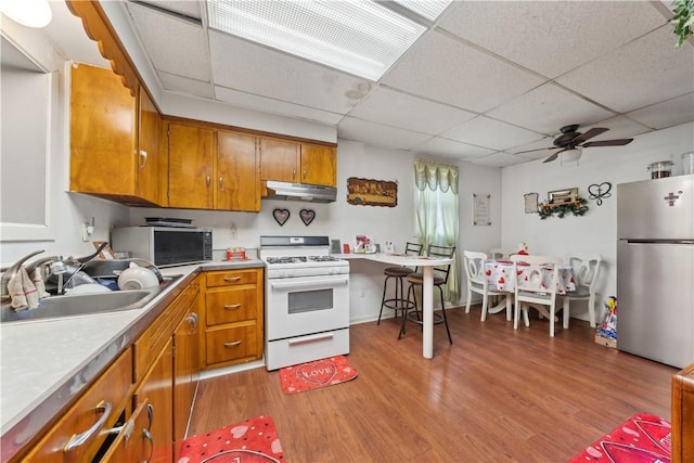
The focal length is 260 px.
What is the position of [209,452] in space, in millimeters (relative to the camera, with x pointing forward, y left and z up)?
(1425, 756, -1219)

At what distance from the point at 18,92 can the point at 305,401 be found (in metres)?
2.30

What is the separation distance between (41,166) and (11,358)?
1.21 metres

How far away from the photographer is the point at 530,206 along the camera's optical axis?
167 inches

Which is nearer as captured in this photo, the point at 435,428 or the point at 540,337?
the point at 435,428

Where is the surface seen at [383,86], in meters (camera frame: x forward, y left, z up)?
(2.15, -0.30, 1.21)

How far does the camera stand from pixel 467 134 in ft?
10.4

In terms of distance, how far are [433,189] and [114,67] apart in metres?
3.62

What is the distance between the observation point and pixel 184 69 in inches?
76.2

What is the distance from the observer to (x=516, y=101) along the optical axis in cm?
236

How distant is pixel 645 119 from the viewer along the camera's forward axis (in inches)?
106

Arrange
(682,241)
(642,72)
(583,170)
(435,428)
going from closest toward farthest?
(435,428) < (642,72) < (682,241) < (583,170)

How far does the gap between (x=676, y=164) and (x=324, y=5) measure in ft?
13.1

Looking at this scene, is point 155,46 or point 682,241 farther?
point 682,241

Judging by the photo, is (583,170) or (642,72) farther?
(583,170)

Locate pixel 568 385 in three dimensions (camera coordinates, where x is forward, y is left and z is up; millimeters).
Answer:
(2023, -1735, -1205)

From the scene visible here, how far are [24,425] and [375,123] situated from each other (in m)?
3.00

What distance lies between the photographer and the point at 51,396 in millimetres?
445

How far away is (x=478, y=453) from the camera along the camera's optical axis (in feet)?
4.64

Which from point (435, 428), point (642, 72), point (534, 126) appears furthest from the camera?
point (534, 126)

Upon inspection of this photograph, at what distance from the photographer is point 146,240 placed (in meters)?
1.95

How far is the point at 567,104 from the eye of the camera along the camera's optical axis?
7.86 ft

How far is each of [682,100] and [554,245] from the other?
213 centimetres
